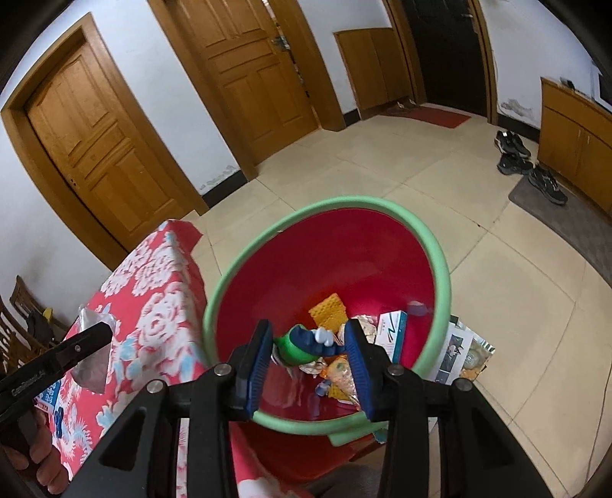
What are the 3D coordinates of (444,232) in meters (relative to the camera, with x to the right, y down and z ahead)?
(0.545, -0.133, 0.811)

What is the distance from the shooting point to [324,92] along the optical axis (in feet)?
5.076

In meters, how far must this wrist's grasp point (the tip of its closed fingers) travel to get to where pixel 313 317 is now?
0.275

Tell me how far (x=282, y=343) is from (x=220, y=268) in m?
1.132

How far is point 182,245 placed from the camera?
368 mm

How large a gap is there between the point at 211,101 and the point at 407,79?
1862 millimetres

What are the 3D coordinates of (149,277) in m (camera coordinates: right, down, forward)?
(-0.230, 0.017, 0.288)

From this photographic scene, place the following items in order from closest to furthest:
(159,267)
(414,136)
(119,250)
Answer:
(159,267) → (414,136) → (119,250)

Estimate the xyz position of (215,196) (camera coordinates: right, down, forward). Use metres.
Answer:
(-0.686, -0.524, 1.613)

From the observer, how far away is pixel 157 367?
17.9cm

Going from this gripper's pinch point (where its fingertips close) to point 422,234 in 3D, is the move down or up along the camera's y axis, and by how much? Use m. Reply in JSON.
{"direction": "up", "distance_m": 0.063}

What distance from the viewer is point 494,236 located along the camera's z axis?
0.701m

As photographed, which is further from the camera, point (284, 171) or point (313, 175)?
point (284, 171)

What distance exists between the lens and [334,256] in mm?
325

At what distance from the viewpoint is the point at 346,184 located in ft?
4.043

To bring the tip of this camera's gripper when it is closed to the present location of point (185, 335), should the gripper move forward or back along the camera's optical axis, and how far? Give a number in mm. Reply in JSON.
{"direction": "forward", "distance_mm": 61}

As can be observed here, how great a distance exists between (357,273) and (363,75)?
6.765 feet

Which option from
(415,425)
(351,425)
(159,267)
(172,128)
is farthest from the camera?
(172,128)

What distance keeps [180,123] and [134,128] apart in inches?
15.87

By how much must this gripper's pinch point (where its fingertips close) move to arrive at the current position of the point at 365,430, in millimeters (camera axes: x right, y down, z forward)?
(42, 85, 11)

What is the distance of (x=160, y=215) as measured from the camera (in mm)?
1647

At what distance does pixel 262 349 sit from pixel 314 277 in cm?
26.2

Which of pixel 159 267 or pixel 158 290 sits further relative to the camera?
pixel 159 267

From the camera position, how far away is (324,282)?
368 mm

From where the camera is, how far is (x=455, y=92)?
1.405m

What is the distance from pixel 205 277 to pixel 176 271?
0.959m

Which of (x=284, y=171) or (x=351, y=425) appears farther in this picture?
(x=284, y=171)
